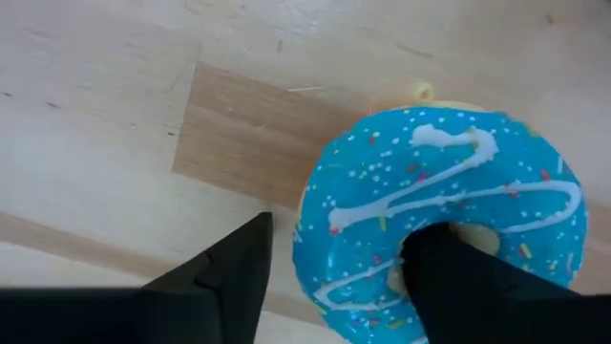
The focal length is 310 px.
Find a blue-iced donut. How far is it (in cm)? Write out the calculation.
Position in the image: (439, 192)
Edge pixels: (293, 265), (562, 158)
Size in the image = √((562 - 293)² + (265 - 158)²) = 289 px
Physical size ≈ 7.6 cm
Distance from the camera = focal length × physical size / size in the image = 310 × 7.6 / 289 = 8.2 cm
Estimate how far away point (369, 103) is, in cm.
10.1
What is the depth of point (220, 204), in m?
0.109
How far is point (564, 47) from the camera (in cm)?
9.7
